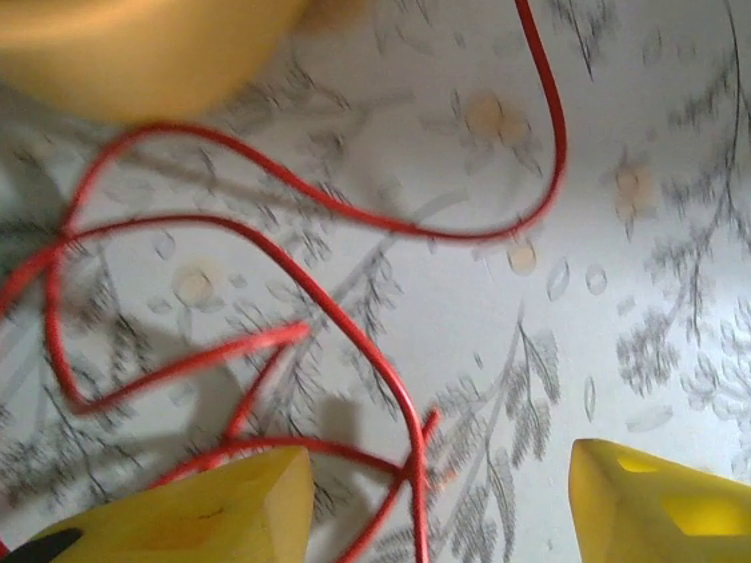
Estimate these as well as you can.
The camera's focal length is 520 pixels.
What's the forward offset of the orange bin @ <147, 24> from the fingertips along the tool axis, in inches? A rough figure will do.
roughly 1 in

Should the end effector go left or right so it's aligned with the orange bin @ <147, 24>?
left

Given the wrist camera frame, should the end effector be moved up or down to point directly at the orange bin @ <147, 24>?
up

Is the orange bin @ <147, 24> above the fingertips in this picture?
yes

